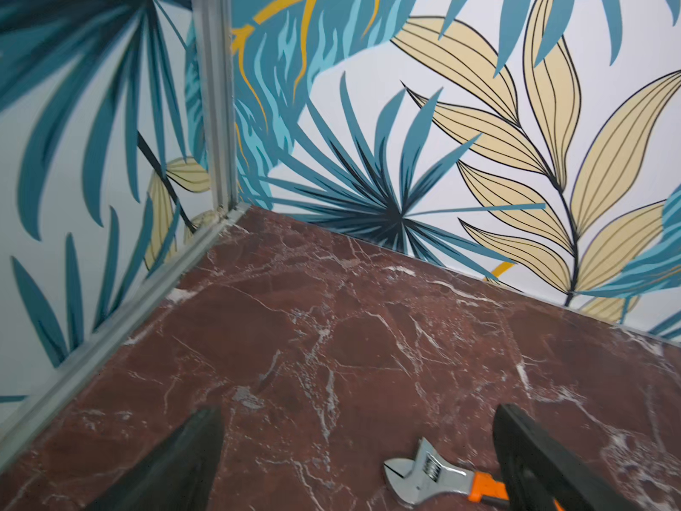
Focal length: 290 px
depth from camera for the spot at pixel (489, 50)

343 mm

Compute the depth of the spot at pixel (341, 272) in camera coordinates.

443 mm

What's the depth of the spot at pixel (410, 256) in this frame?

531 mm

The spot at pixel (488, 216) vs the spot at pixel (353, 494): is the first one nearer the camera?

nope

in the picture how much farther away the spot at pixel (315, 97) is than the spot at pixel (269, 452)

156 mm

